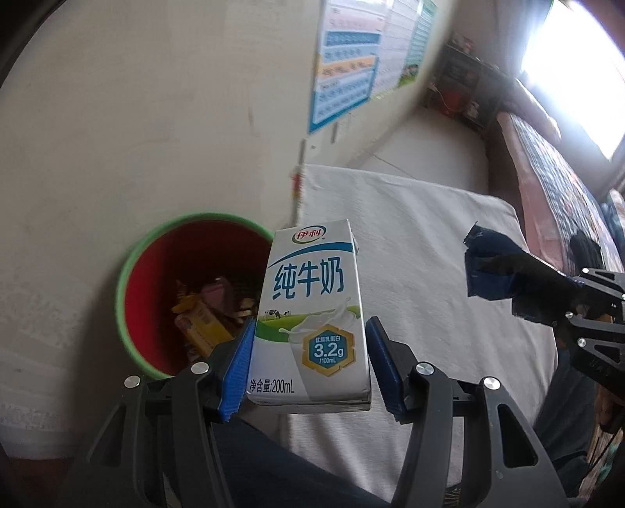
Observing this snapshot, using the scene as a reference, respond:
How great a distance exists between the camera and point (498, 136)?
1.239m

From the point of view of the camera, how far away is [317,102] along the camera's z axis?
49.2 cm

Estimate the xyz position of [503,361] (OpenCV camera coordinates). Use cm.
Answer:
(30.4, 15.6, 26.9)

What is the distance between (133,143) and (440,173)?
1.430 metres

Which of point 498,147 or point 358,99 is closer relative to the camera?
point 358,99

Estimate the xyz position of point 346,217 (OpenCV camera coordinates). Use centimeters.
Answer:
(5.1, -7.0, 36.0)

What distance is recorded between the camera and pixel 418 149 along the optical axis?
127.5 cm

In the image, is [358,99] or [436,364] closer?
[436,364]

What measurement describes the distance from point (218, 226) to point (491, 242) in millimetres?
328

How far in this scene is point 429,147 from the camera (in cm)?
131.8

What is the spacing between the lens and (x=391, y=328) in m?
0.285

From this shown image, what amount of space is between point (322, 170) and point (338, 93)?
0.335 m

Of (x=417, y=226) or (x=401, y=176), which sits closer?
(x=417, y=226)

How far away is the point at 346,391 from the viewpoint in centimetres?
8.0

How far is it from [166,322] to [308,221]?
287 mm

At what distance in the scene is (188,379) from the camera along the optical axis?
2.58 inches

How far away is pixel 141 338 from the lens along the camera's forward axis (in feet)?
0.810

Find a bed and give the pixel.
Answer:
(566, 188)
